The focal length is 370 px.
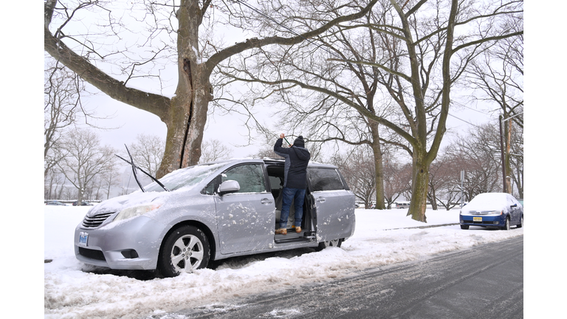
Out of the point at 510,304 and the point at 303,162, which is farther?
the point at 303,162

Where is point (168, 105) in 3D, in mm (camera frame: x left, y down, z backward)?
(3277, -1528, -10461)

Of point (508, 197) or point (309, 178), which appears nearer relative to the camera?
point (309, 178)

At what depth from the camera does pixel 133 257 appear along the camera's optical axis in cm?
434

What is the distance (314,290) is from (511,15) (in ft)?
57.2

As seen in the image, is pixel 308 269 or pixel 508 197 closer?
pixel 308 269

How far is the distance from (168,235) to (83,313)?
157 cm

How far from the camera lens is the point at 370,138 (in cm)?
2467

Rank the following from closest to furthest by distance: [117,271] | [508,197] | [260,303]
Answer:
[260,303], [117,271], [508,197]

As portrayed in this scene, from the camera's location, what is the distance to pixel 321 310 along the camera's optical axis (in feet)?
11.6

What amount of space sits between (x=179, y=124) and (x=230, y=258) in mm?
5130

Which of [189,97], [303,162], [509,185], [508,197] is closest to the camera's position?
[303,162]

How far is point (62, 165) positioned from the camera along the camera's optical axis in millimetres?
37656

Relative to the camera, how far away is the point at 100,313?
3.19 meters

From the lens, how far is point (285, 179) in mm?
6379

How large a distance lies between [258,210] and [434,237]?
6506 millimetres

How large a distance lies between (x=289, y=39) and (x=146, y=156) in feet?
135

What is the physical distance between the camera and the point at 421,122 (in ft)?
57.5

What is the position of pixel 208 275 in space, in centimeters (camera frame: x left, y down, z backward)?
(93, 143, -453)

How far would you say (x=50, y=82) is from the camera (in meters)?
9.13

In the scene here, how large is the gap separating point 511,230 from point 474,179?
35.7 meters

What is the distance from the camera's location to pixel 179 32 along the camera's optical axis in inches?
409

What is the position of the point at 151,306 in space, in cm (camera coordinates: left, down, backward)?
(123, 138, -343)
